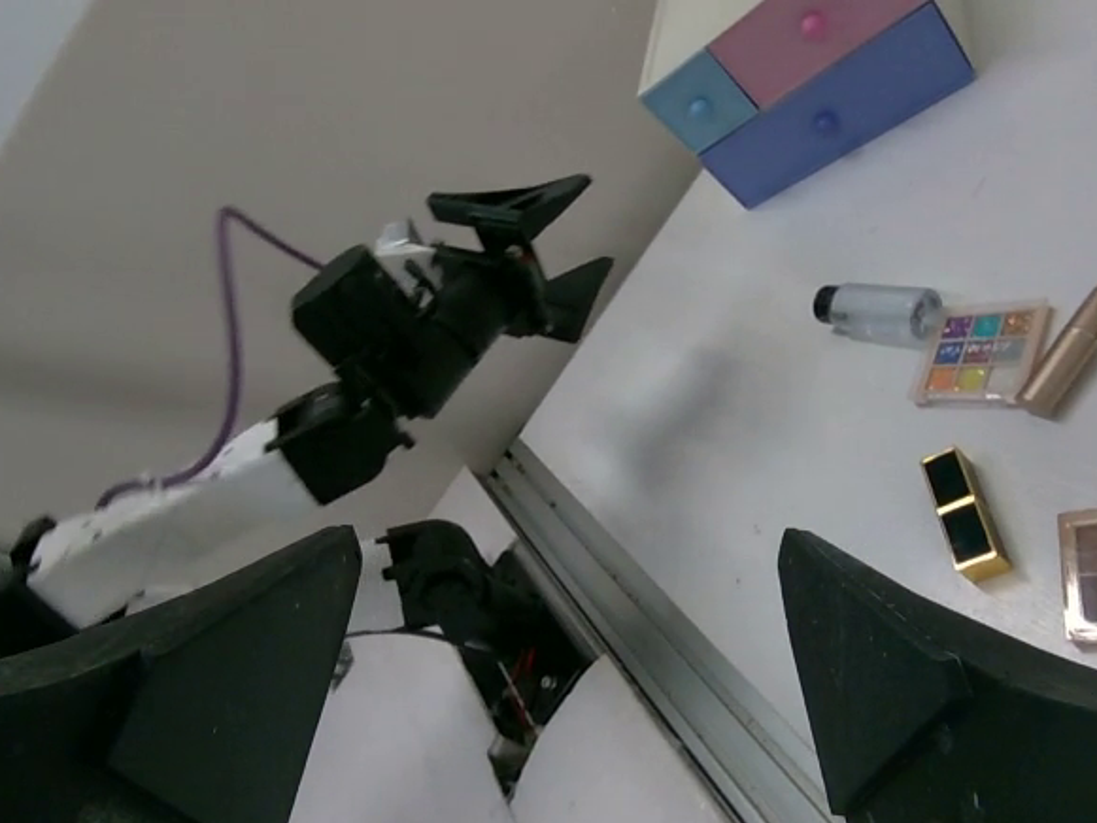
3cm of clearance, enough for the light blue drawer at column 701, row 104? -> no
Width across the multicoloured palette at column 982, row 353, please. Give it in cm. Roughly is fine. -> 7
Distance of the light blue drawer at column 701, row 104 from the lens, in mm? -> 648
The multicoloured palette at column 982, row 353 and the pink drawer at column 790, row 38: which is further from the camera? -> pink drawer
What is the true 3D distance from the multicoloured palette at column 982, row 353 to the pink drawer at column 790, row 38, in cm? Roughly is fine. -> 31
